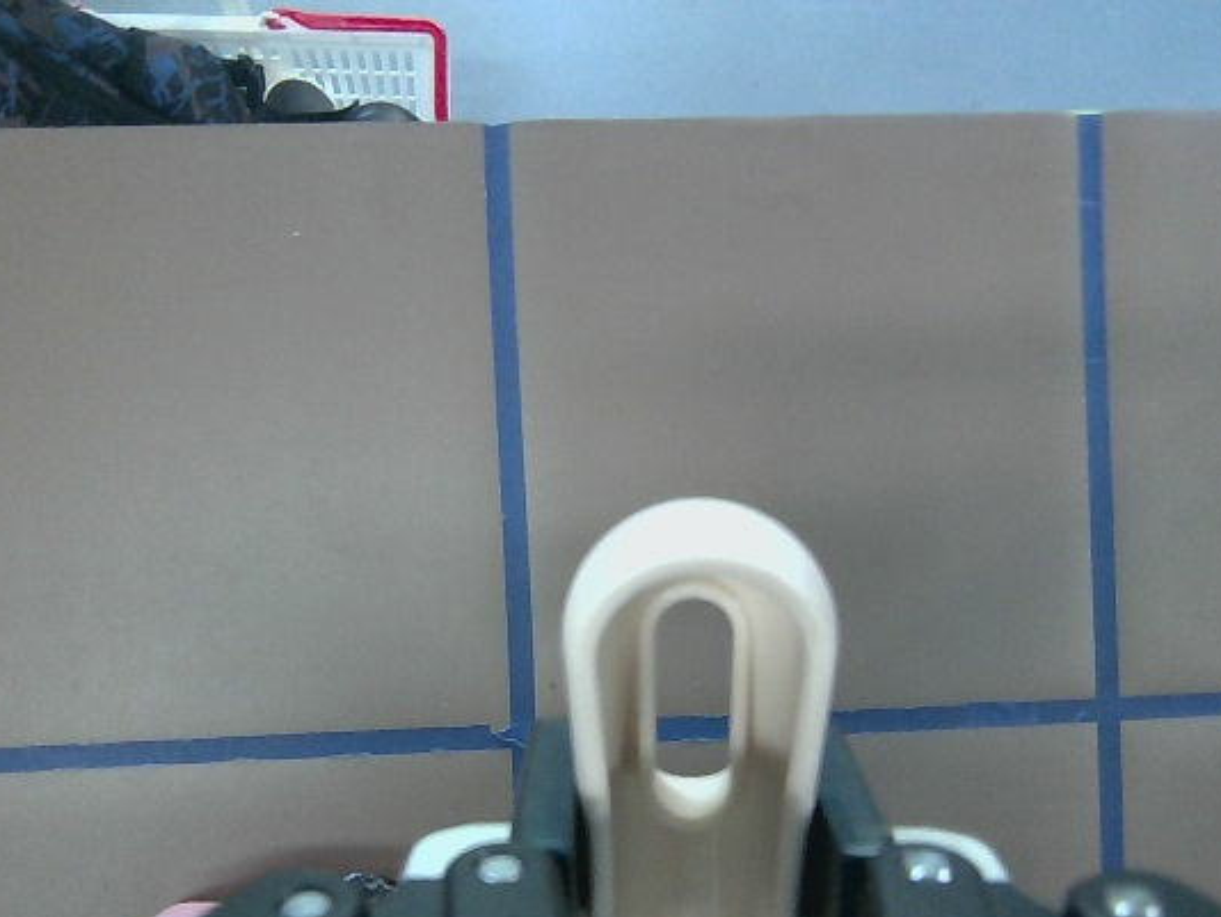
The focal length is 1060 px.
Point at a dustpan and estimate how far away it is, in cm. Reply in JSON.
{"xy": [703, 545], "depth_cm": 11.8}
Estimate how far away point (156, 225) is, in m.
0.402
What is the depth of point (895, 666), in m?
0.423
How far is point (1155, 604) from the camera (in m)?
0.427
